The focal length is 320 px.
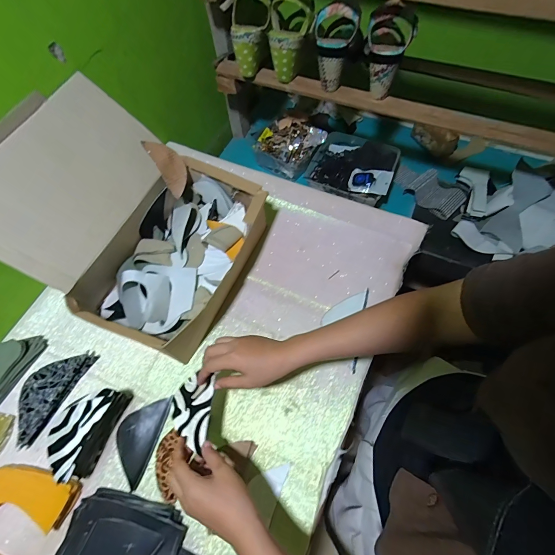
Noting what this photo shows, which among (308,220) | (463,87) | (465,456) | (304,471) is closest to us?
(465,456)

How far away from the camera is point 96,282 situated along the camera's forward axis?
572mm

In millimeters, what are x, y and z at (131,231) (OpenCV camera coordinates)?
(-269, -84, 594)

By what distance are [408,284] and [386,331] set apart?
789 mm

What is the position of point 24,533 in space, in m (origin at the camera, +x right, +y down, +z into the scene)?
(-0.349, 0.352, 0.445)

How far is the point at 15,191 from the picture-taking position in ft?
1.55

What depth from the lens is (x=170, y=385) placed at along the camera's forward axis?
0.54 m

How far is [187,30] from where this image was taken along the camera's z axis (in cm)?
71.7

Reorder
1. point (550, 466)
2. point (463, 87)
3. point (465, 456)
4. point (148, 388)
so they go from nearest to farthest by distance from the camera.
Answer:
point (550, 466)
point (465, 456)
point (148, 388)
point (463, 87)

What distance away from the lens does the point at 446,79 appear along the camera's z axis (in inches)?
27.77

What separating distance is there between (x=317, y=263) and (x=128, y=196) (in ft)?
1.20

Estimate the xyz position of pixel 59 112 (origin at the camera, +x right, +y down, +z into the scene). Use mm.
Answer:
(-338, -255, 501)

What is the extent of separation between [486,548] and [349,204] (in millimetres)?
563

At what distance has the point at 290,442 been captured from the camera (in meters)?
0.49

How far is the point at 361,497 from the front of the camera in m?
0.44

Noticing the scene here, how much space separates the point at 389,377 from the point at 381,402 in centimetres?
5.6

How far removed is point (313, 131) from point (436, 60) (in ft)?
0.98

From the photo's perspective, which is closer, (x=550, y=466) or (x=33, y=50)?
(x=550, y=466)

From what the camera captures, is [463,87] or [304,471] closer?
[304,471]

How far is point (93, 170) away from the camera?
1.779ft

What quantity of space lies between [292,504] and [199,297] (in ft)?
1.11

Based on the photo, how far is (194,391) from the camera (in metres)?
0.45

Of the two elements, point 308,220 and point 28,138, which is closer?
point 28,138
